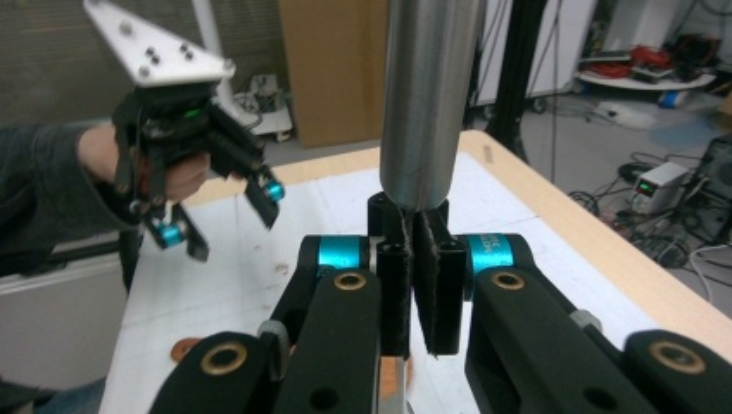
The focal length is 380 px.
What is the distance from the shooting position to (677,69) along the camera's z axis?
241.5 cm

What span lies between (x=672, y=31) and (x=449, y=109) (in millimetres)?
3636

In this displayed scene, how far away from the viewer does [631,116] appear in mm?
2268

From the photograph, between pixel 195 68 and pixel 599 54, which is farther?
pixel 599 54

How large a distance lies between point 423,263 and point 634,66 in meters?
3.07

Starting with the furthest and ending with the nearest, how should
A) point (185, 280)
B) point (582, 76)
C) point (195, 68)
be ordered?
1. point (582, 76)
2. point (185, 280)
3. point (195, 68)

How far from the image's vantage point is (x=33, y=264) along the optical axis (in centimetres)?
39.2

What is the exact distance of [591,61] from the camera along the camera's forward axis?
2.53 m

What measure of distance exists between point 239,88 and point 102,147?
2.42m

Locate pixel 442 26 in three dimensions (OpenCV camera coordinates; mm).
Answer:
(16, -37, 77)

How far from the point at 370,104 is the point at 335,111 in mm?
191

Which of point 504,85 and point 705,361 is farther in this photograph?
point 504,85

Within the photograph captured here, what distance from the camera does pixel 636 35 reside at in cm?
250.7

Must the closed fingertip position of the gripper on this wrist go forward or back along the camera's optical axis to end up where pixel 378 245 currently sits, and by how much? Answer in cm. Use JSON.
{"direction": "back", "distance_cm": 2.8}

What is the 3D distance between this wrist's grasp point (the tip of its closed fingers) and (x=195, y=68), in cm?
22.2

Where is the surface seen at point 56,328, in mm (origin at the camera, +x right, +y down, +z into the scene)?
(-991, 392, 1189)

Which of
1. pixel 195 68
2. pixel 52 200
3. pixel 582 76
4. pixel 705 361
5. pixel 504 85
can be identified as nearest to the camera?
pixel 705 361

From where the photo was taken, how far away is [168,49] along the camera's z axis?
0.25m

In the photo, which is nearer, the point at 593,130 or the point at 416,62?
the point at 416,62

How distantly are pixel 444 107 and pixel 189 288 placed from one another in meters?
0.42

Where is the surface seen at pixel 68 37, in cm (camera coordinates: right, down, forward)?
(-150.9, -85.7, 188.5)

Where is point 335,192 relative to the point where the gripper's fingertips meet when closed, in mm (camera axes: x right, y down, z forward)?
(-54, -27, 452)

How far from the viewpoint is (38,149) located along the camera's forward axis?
0.34 meters

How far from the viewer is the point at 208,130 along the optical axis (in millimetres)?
297

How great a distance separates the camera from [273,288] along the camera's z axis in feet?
1.36

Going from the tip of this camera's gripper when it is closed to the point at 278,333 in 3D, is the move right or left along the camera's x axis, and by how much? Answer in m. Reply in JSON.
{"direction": "left", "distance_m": 0.023}

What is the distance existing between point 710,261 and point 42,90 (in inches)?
121.48
